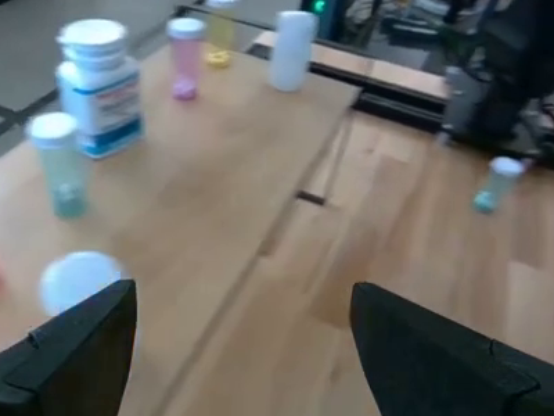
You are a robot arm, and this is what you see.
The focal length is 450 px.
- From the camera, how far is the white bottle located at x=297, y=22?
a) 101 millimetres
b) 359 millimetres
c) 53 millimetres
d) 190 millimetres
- b
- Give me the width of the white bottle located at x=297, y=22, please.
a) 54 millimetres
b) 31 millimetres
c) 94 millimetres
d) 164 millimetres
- b
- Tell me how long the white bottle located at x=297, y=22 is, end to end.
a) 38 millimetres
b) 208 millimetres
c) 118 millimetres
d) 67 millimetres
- d
